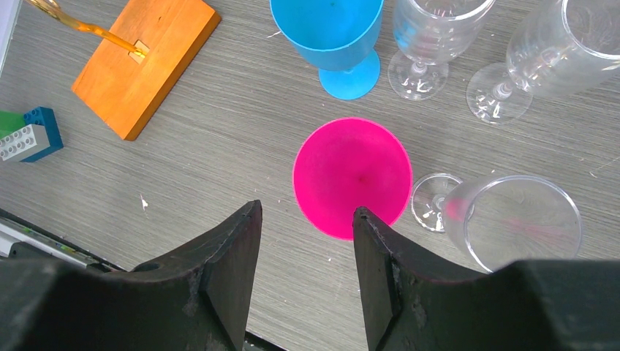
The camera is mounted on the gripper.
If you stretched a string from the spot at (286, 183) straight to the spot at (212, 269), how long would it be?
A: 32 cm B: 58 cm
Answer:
A
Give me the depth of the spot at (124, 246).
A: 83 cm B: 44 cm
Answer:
B
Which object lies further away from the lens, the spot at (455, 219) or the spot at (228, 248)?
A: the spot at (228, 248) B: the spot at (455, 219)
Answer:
B
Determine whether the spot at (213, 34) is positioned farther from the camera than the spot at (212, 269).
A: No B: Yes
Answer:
B
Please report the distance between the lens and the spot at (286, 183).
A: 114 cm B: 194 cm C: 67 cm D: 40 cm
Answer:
D
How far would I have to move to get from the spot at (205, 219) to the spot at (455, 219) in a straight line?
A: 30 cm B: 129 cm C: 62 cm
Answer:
A
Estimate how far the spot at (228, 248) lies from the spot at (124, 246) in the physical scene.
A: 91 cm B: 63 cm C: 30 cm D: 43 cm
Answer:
D
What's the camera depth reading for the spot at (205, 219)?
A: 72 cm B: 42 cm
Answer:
B
